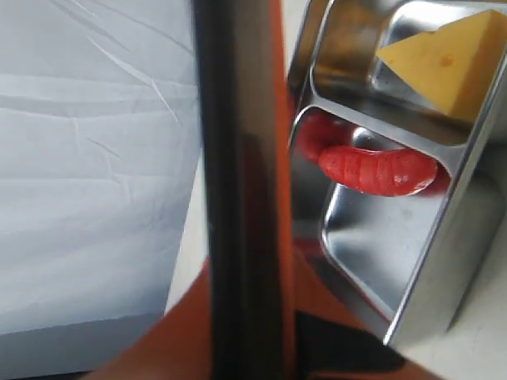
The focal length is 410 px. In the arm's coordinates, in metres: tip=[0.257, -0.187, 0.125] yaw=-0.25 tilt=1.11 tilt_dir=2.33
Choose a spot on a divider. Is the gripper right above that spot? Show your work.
Divider: at (378, 122)
Spot straight below the gripper: right of the picture
Error right in the picture ≈ -0.051 m
Error up in the picture ≈ 0.074 m
Picture right, in the arm's axes = (cos(yaw), sin(yaw)) = (cos(-0.25), sin(-0.25)) = (0.969, -0.247)
Picture up, in the arm's axes = (-sin(yaw), cos(yaw)) = (0.247, 0.969)
Move = error right × picture right + error up × picture up = -0.051 × (0.969, -0.247) + 0.074 × (0.247, 0.969) = (-0.031, 0.084) m
Target = tip + move = (0.257, -0.187) + (-0.031, 0.084) = (0.226, -0.103) m
Length of the move = √((-0.031)² + 0.084²) = 0.090 m
Lined up (within 0.02 m)? 0.090 ≥ 0.02, so no
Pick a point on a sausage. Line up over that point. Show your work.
Sausage: at (378, 169)
Spot straight below the gripper: right of the picture
Error right in the picture ≈ -0.068 m
Error up in the picture ≈ 0.051 m
Picture right, in the arm's axes = (cos(yaw), sin(yaw)) = (cos(-0.25), sin(-0.25)) = (0.969, -0.247)
Picture up, in the arm's axes = (-sin(yaw), cos(yaw)) = (0.247, 0.969)
Move = error right × picture right + error up × picture up = -0.068 × (0.969, -0.247) + 0.051 × (0.247, 0.969) = (-0.053, 0.066) m
Target = tip + move = (0.257, -0.187) + (-0.053, 0.066) = (0.204, -0.121) m
Length of the move = √((-0.053)² + 0.066²) = 0.085 m
Lined up to begin with (within 0.02 m)? 0.085 ≥ 0.02, so no
